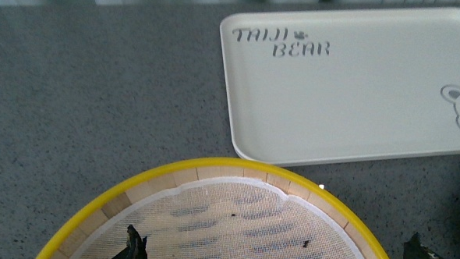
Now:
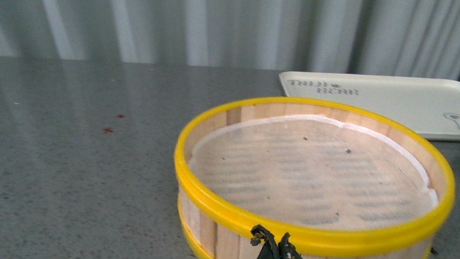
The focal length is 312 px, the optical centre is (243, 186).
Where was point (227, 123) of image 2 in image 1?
[108, 217]
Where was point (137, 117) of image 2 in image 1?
[9, 146]
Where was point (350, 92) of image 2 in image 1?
[319, 49]
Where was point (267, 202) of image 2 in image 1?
out of view
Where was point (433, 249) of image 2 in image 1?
out of view
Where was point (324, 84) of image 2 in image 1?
[284, 34]
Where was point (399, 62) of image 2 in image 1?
out of view
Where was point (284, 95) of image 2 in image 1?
[228, 66]
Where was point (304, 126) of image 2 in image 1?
[231, 193]
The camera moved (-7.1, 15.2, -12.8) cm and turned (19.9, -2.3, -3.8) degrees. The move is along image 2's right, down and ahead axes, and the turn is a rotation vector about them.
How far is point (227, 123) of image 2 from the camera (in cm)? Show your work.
In image 1: (108, 217)
Lens distortion: small
Without the rotation = (108, 217) rotated by (-19.9, 2.3, 3.8) degrees = (105, 324)
Disparity in y = 324 - 123 = 201 px
Pixels from centre = 324 - 186 = 138 px
Depth = (focal length * move down - pixels from centre * move ahead) / disparity = (312 * 15.2 - 138 * (-12.8)) / 201 = (4742.4 - (-1766.4)) / 201 = 6508.8 / 201 = 32.4 cm
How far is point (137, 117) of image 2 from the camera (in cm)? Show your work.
In image 1: (9, 146)
Lens distortion: small
Without the rotation = (9, 146) rotated by (-19.9, 2.3, 3.8) degrees = (26, 240)
Disparity in y = 240 - 117 = 123 px
Pixels from centre = 240 - 186 = 54 px
Depth = (focal length * move down - pixels from centre * move ahead) / disparity = (312 * 15.2 - 54 * (-12.8)) / 123 = (4742.4 - (-691.2)) / 123 = 5433.6 / 123 = 44.2 cm
